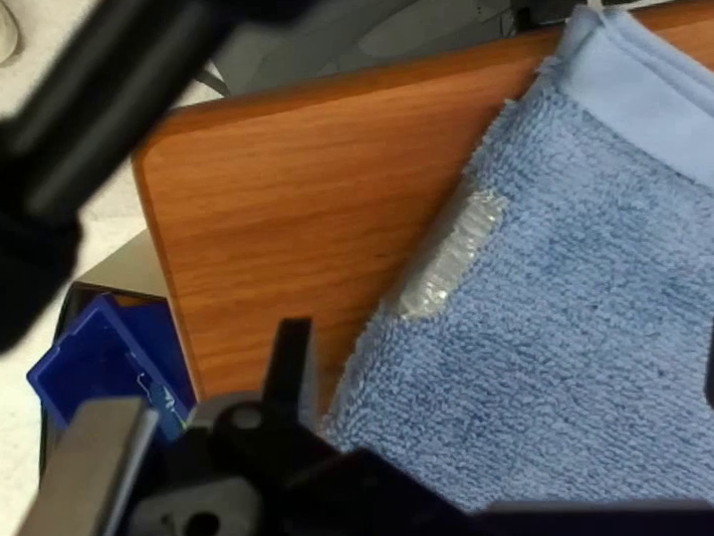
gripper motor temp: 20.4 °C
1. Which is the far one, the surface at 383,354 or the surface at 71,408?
The surface at 71,408.
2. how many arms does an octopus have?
Eight
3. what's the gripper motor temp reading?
The gripper motor is at 20.4 °C.
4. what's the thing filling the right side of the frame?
A blue towel
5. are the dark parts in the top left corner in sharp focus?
No, they're blurry.
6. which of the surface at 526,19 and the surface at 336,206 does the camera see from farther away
The surface at 526,19.
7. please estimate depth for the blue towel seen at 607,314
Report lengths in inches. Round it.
9 inches.
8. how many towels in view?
Just one
